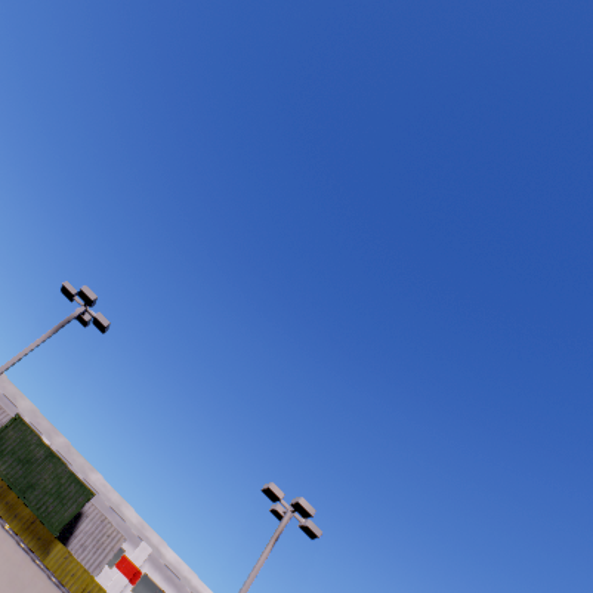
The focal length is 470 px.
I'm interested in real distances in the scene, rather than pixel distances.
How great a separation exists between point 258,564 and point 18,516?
15518 mm

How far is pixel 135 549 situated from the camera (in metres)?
35.2

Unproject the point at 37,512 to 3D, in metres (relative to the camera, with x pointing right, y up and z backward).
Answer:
(-13.88, -11.37, -24.18)

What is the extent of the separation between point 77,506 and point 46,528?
177 cm

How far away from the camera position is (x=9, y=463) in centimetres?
2444

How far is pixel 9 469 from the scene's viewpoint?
2432 cm

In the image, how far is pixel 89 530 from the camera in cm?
2722

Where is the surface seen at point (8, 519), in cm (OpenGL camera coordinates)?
(-1517, -1157, -2357)

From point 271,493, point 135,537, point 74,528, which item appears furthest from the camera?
point 135,537

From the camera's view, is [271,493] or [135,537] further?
[135,537]

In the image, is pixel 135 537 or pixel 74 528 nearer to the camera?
pixel 74 528

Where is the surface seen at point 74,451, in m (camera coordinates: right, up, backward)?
(-17.60, -12.05, -35.76)

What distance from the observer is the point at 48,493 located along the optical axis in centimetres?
2479

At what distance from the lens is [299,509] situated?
56.2 feet

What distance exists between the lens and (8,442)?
81.5 feet

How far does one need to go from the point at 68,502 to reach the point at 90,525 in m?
3.16

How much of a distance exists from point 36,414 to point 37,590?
19026 millimetres

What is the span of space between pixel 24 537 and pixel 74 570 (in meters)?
3.10

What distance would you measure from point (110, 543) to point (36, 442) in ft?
24.4

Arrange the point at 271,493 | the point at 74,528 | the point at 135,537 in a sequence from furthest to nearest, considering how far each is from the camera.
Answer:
the point at 135,537
the point at 74,528
the point at 271,493

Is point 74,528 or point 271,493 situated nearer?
point 271,493

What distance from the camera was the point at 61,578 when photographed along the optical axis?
2373 cm

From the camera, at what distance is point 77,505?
82.9ft
